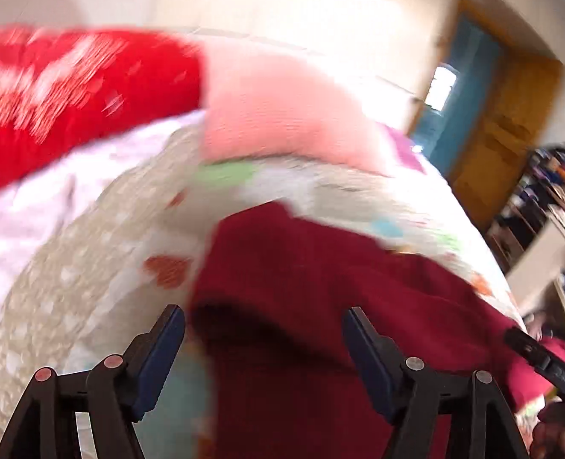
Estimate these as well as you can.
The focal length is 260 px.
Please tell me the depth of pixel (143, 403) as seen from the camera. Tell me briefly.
The range from the camera to pixel (143, 403) is 0.058 m.
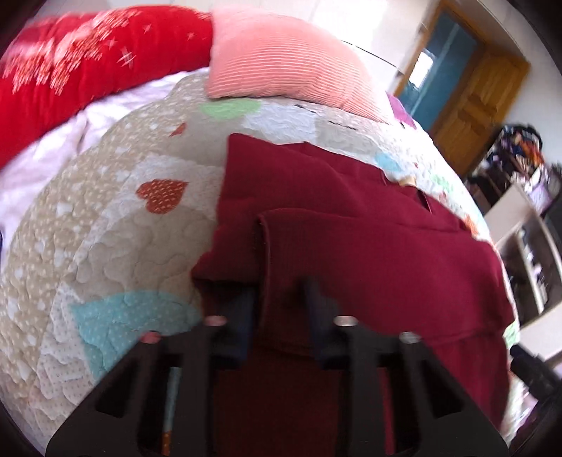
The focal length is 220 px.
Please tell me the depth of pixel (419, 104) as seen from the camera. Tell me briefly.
The range from the camera to pixel (419, 104) is 2.159 m.
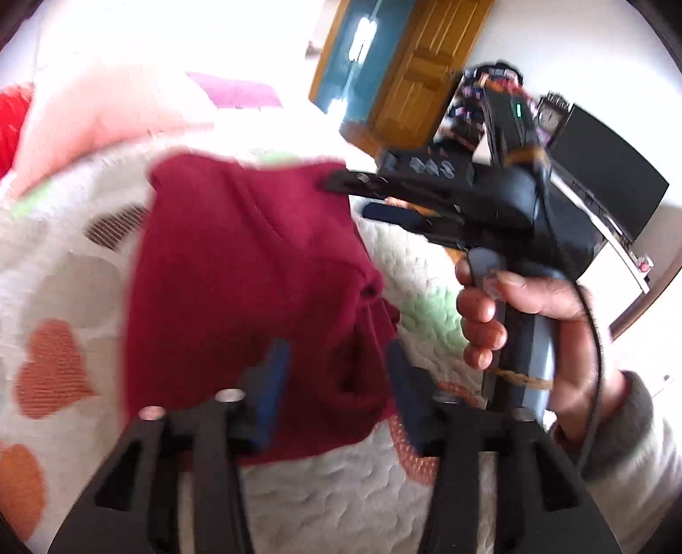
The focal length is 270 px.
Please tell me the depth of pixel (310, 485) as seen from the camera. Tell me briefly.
The range from the camera to pixel (310, 485) is 0.137 m.
